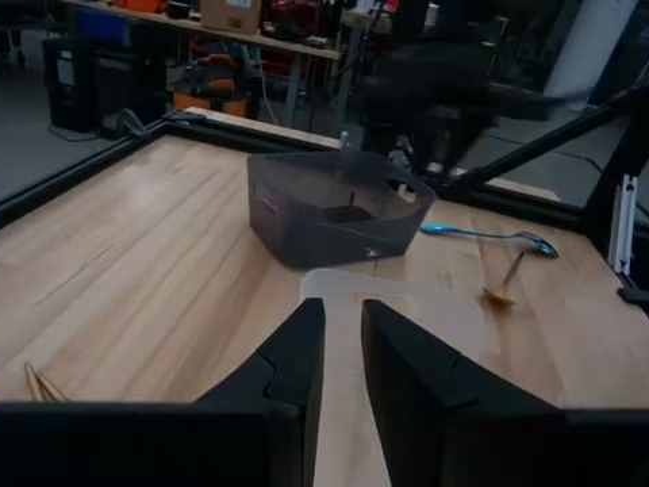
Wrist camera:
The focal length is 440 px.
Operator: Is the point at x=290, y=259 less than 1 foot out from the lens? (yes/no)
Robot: no
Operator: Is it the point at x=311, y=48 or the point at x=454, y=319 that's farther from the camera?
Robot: My answer is the point at x=311, y=48.
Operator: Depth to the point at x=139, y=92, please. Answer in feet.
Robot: 9.0 feet from the camera.
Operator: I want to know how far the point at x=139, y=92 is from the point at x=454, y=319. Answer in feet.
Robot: Close to 9.3 feet.
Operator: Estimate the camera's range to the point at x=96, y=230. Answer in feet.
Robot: Approximately 1.5 feet.
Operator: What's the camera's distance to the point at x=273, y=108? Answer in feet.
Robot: Close to 9.9 feet.
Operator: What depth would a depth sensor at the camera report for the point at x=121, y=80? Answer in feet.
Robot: Its depth is about 8.7 feet.
